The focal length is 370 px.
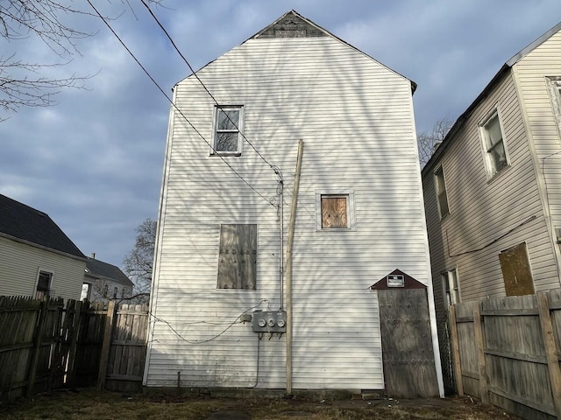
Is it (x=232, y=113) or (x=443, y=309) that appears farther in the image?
(x=443, y=309)

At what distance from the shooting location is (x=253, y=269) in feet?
28.2

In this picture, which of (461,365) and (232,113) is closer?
(461,365)

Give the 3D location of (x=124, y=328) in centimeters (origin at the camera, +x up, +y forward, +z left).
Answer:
(-281, 866, 370)

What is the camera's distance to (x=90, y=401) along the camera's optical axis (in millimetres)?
7008

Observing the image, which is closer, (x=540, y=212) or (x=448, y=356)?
(x=540, y=212)

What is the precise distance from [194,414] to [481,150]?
908 cm

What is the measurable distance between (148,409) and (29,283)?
1430 cm

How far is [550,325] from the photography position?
4887 mm

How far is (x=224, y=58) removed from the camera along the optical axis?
10508mm

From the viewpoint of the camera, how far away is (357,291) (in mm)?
8258

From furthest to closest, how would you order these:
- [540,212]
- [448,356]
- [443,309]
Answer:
[443,309], [448,356], [540,212]

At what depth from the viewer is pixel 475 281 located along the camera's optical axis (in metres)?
10.2

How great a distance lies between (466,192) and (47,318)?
36.4 feet

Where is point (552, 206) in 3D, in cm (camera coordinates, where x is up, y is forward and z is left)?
(8, 713, -530)

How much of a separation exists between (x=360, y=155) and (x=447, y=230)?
4932 millimetres

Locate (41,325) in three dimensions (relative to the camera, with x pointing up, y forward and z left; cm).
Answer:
(-231, 733, 478)

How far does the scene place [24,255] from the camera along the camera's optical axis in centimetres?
1706

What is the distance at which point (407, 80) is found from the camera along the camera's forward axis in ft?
32.4

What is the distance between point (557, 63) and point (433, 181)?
5.68 metres

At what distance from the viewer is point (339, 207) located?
898cm

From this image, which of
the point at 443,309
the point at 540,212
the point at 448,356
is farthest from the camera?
the point at 443,309

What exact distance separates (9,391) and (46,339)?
53.7 inches
